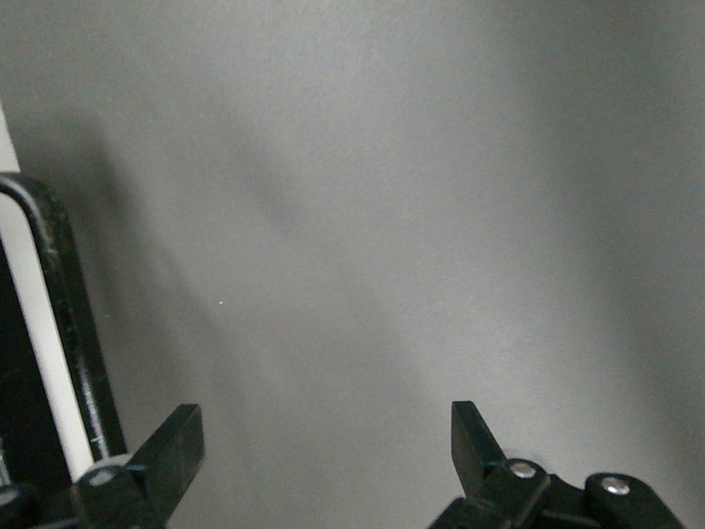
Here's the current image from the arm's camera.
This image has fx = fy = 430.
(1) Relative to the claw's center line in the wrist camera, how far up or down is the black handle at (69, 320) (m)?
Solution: Up by 0.044 m.
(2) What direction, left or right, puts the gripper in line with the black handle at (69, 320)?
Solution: Left.
